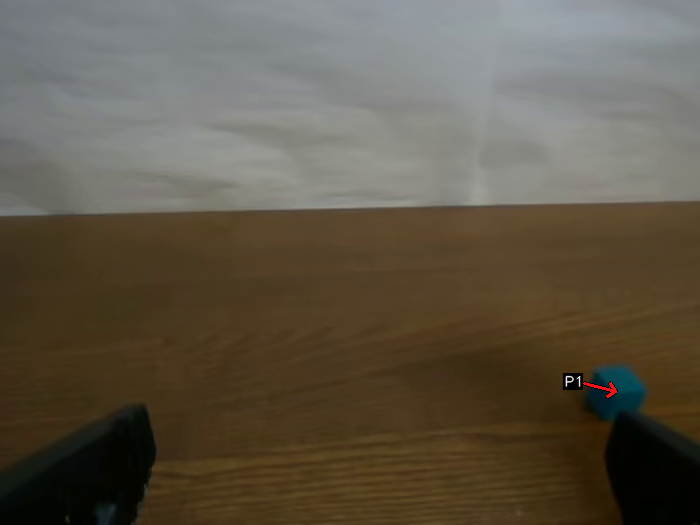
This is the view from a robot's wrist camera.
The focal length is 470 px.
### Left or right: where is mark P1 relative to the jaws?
right

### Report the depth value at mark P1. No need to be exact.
approximately 33 centimetres

